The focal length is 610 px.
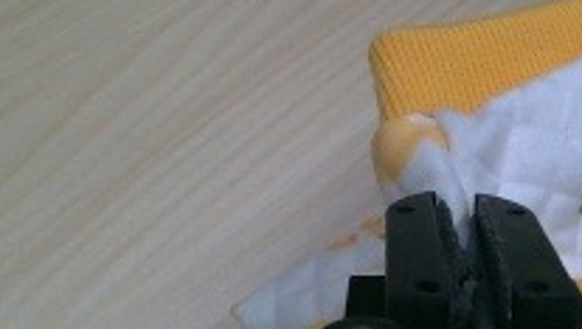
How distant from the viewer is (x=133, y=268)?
0.20 metres

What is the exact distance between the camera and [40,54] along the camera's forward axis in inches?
9.96

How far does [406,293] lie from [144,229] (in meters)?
0.14

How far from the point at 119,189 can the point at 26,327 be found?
5.1 centimetres

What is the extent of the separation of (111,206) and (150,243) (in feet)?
0.07

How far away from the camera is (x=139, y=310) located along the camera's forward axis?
18.8 centimetres

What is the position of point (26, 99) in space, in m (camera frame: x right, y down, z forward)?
(-0.091, -0.022, 0.240)

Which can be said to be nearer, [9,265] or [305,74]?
[9,265]

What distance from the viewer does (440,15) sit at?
0.26m

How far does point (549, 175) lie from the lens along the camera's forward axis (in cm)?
10.4

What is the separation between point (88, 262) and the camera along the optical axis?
0.20m

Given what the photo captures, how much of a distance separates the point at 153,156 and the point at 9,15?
94mm

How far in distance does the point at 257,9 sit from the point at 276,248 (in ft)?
0.37

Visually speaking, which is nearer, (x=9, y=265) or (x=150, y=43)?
(x=9, y=265)

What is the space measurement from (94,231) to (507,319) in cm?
15.8

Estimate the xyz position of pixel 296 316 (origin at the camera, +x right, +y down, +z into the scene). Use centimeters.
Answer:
(0.2, 3.4, 13.7)

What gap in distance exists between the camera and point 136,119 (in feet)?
0.76

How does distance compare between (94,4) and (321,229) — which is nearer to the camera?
(321,229)

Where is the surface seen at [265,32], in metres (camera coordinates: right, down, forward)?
(-0.009, -0.053, 0.256)

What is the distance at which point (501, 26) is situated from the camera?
4.67 inches

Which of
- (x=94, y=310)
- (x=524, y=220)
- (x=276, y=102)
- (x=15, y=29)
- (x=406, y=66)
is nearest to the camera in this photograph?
(x=524, y=220)

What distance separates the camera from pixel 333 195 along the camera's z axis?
0.21 meters

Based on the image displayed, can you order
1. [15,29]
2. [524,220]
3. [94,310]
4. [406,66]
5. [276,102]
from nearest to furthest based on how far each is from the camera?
[524,220] < [406,66] < [94,310] < [276,102] < [15,29]
